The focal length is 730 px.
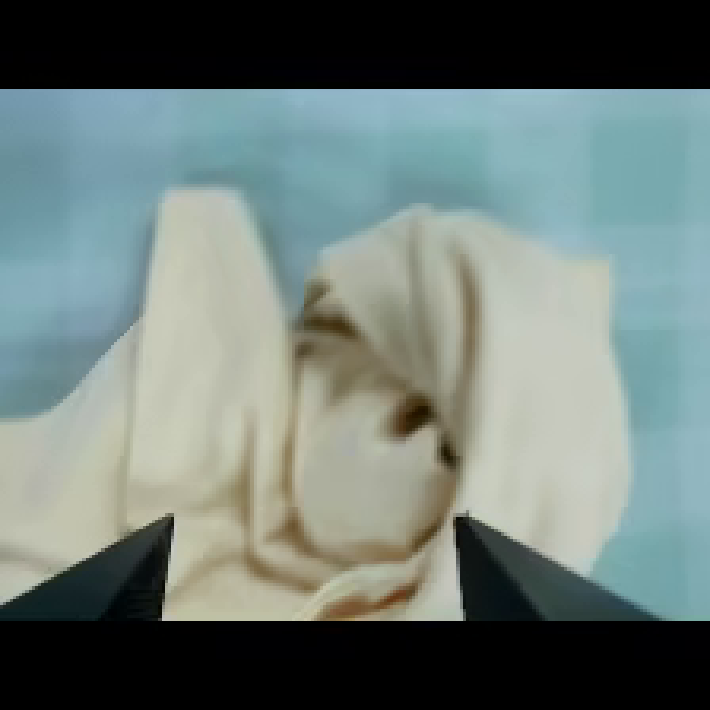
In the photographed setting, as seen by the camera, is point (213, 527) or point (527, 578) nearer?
point (527, 578)

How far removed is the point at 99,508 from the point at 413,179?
0.175m

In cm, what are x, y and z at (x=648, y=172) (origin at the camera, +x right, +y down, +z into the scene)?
(13.6, -8.9, 29.1)

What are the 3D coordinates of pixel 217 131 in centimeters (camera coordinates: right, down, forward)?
(-3.4, -9.9, 27.4)

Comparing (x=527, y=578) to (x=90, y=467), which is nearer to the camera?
(x=527, y=578)

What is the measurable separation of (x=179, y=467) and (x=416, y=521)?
9.0 cm

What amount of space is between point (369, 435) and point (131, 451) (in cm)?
8.8

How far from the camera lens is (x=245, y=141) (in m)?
0.275

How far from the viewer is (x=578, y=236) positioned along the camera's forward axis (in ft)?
0.951

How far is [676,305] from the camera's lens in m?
0.296

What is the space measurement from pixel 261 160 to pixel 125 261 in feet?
0.212

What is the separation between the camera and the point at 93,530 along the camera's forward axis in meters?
0.275

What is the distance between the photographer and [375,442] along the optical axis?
0.874 ft

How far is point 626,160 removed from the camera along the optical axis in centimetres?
29.0

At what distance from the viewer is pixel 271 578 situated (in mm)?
277

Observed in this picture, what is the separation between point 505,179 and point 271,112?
0.311ft

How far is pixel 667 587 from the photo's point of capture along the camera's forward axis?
0.984 ft

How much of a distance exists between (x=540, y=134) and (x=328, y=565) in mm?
187

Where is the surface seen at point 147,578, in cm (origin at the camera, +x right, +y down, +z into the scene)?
(-3.7, 4.3, 16.9)

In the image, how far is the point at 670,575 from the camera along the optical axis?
11.81 inches

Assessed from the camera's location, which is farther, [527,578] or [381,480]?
[381,480]
